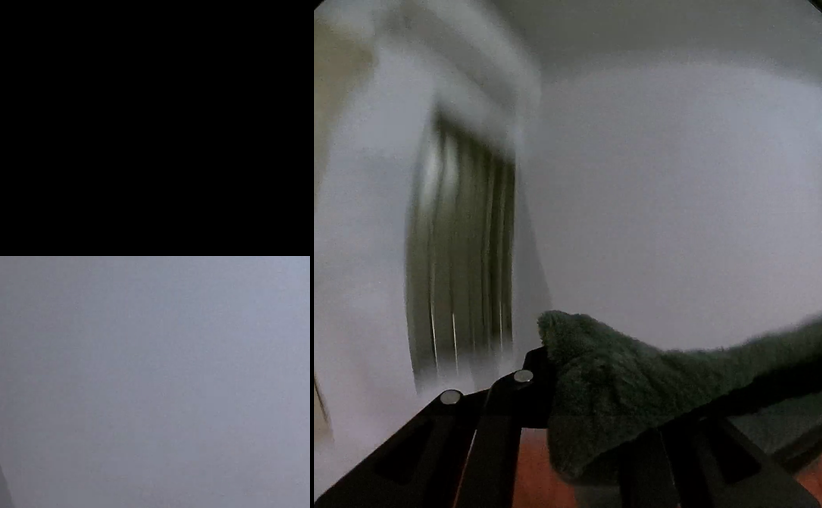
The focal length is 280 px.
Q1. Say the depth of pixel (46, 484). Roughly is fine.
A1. 90 cm

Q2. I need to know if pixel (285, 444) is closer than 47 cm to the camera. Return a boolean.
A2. False

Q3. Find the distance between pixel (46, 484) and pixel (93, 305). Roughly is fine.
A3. 67 cm

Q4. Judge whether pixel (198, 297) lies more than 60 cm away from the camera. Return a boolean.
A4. True

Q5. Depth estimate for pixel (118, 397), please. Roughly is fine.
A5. 90 cm

